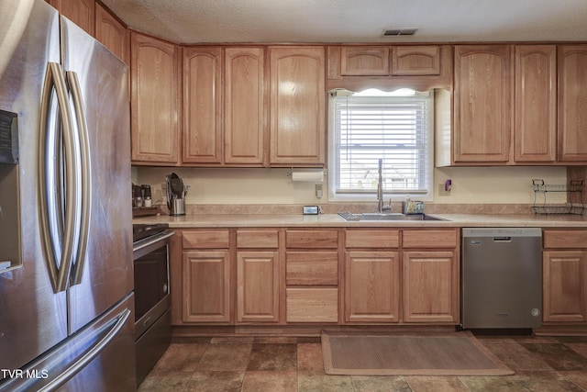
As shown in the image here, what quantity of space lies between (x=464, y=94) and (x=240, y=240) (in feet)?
7.11

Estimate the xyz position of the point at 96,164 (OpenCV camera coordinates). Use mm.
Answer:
(-695, -110, 1204)

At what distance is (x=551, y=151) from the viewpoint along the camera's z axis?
111 inches

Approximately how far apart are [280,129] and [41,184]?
2037 mm

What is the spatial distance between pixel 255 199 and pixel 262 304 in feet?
3.32

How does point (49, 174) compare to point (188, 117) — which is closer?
point (49, 174)

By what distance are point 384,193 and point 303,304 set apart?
133cm

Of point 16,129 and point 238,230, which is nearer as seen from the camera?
point 16,129

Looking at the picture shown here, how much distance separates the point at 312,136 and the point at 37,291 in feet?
7.26

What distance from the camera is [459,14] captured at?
7.87 ft

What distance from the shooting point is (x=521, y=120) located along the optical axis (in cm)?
280

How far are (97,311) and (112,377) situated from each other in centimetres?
30

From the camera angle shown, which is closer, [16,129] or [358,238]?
[16,129]

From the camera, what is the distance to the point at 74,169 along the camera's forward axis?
1.02 metres

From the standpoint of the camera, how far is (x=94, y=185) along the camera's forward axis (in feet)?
3.89

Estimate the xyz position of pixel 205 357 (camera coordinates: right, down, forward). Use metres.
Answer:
(-0.58, 1.07, 2.27)

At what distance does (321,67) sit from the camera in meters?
2.82

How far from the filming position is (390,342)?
7.90 ft

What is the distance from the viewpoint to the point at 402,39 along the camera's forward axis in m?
2.77

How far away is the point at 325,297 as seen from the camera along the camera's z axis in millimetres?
2539

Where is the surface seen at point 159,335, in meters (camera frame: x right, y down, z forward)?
(-0.88, 0.91, 2.23)
